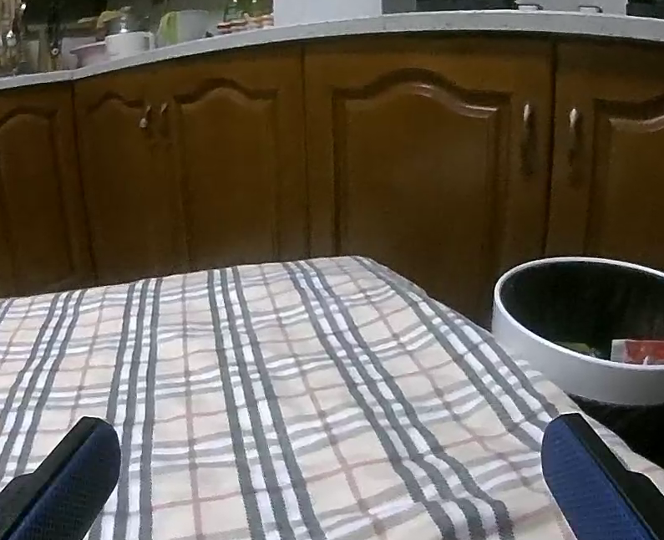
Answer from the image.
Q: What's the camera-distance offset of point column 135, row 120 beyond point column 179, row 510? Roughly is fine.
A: 1003 millimetres behind.
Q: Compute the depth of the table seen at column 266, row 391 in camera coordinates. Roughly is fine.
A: About 321 millimetres.
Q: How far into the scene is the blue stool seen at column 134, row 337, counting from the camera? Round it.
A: I don't see any blue stool in this image.
